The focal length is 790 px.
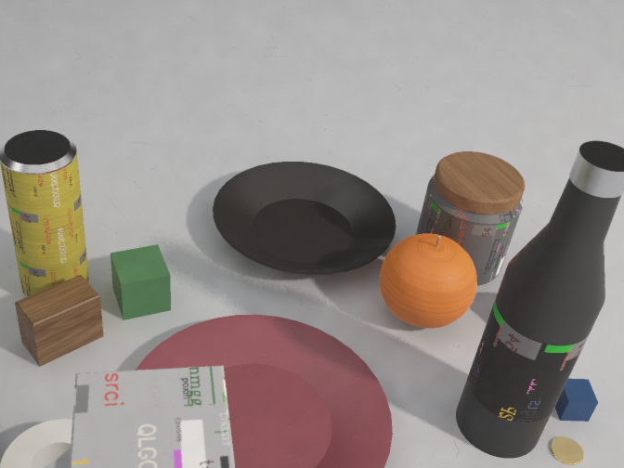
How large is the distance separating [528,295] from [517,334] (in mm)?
30

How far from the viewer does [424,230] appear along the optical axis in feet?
2.206

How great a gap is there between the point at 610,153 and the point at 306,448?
0.270 m

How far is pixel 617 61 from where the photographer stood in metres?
1.077

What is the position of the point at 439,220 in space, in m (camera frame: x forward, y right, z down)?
(0.650, 0.105, -0.011)

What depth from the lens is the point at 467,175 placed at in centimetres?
64.8

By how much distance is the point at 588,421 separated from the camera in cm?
58.4

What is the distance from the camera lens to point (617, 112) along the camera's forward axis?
3.160 ft

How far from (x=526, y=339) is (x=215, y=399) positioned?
0.826 feet

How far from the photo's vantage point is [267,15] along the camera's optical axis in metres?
1.080

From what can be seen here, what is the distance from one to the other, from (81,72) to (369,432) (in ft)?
1.890

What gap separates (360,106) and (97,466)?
0.697 meters

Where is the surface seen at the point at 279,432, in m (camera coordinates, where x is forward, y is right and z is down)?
(0.540, -0.023, 0.136)

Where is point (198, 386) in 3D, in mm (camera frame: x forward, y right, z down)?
(297, -43, 58)

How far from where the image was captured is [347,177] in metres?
0.758

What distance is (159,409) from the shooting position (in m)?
0.286

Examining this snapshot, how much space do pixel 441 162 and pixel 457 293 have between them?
122 millimetres

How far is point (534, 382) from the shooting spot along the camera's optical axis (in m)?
0.500
